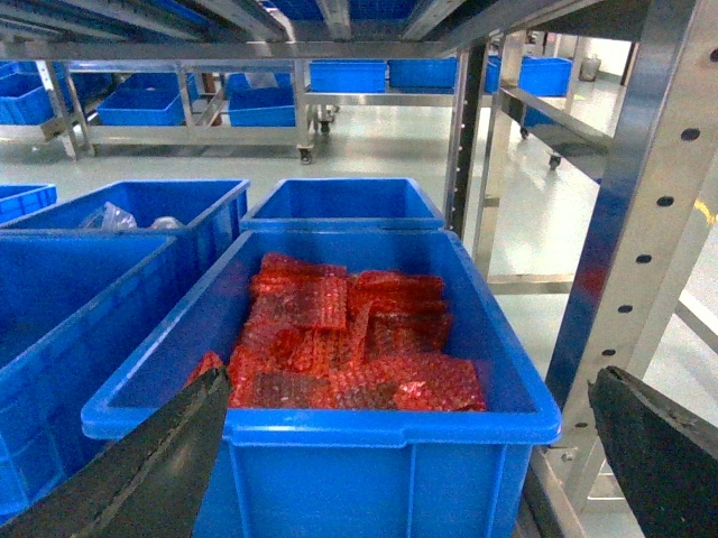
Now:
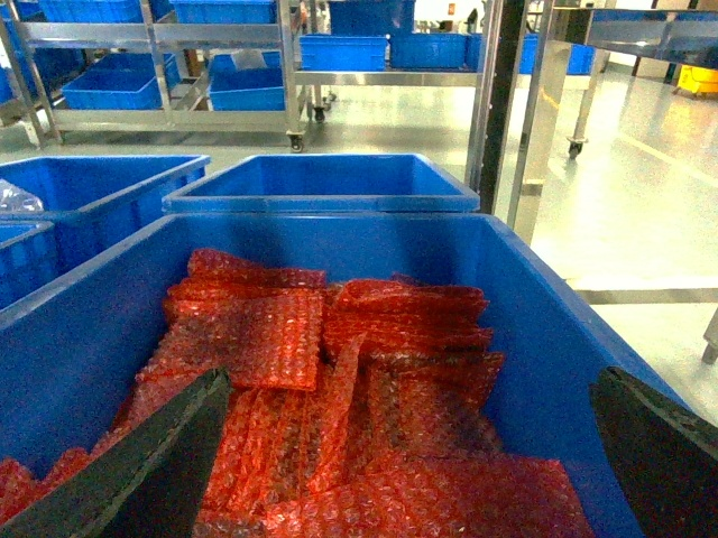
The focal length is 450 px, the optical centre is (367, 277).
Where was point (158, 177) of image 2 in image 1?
[223, 199]
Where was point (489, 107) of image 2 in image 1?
[459, 147]
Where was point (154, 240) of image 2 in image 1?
[244, 248]
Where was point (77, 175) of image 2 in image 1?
[148, 195]
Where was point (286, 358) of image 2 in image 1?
[328, 314]
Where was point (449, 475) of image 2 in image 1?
[412, 358]
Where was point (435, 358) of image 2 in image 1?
[413, 316]
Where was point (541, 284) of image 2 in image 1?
[466, 272]
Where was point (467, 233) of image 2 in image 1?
[436, 243]
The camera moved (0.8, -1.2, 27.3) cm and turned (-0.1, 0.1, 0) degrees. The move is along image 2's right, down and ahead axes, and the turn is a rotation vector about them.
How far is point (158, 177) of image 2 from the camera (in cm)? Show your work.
In image 1: (223, 199)
Lens distortion: small
Without the rotation = (223, 199) rotated by (0.1, -0.1, 0) degrees = (222, 198)
Disparity in x = 222 - 158 = 64 px
Pixels from centre = 222 - 367 = -145 px
Depth = (focal length · move right - pixels from centre · move ahead) / disparity = (450 · 0.8 - (-145) · 27.3) / 64 = (360 - (-3958.5)) / 64 = 4318.5 / 64 = 67.5 cm
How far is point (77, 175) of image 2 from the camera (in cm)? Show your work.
In image 1: (148, 195)
Lens distortion: small
Without the rotation = (148, 195) rotated by (0.1, -0.1, 0) degrees = (147, 194)
Disparity in x = 147 - 77 = 70 px
Pixels from centre = 147 - 367 = -220 px
Depth = (focal length · move right - pixels from centre · move ahead) / disparity = (450 · 0.8 - (-220) · 27.3) / 70 = (360 - (-6006)) / 70 = 6366 / 70 = 90.9 cm
